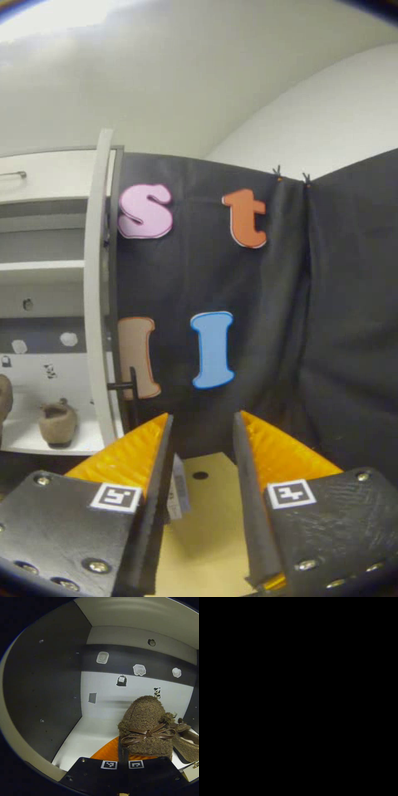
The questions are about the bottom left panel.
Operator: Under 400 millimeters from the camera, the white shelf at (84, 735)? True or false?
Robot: True.
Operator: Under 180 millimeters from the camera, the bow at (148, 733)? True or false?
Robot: True.
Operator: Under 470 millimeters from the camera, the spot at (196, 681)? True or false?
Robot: True.
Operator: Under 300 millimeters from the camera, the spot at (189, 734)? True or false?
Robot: True.
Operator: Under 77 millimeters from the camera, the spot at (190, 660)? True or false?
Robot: False.
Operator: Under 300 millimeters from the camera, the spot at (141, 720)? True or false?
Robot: True.
